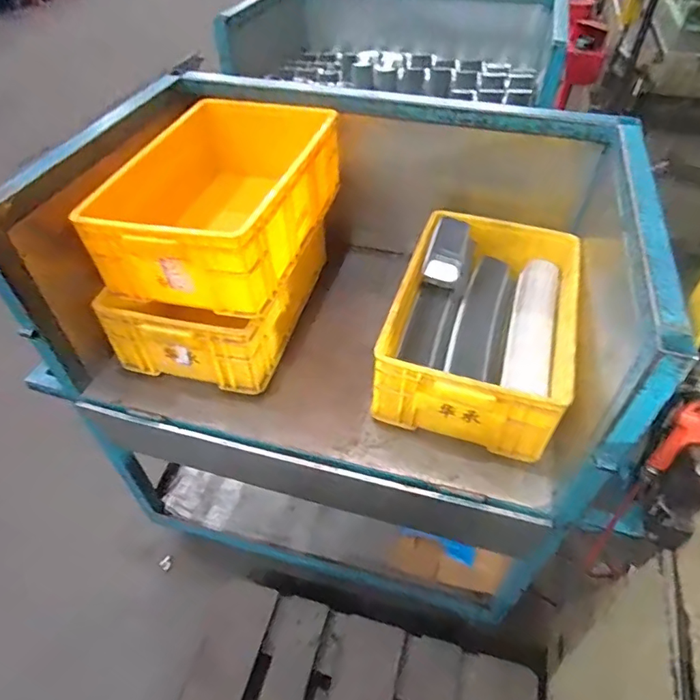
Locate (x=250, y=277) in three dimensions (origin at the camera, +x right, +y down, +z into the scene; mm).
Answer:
(-161, -118, 815)

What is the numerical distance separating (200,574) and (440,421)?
2.669 feet

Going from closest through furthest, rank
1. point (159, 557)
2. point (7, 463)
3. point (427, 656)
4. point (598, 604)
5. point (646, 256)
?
point (646, 256) < point (7, 463) < point (598, 604) < point (427, 656) < point (159, 557)

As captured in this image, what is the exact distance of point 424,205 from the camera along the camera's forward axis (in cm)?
130.3

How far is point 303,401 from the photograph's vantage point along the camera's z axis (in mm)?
1075

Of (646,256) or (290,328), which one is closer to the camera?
(646,256)

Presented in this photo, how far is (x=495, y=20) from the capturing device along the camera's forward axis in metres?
1.709

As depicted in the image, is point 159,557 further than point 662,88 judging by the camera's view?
No

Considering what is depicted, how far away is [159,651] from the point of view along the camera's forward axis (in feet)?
3.898

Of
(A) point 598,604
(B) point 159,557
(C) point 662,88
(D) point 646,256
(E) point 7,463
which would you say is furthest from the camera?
(C) point 662,88

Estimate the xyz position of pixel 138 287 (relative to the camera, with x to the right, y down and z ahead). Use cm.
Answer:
(-36.9, -10.9, 87.7)

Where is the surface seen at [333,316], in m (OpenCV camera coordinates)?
(-0.036, -0.076, 1.127)

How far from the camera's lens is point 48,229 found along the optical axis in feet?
2.727

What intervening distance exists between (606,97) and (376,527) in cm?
160.6

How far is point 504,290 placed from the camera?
1.063m

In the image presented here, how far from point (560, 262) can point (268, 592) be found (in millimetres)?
1058

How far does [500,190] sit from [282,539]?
1075mm

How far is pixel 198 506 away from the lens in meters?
1.355

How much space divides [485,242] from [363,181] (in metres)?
0.349

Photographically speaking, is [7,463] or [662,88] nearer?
[7,463]

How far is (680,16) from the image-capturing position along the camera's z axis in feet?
5.844

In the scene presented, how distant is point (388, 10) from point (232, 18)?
0.676 meters

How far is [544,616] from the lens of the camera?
1217 millimetres
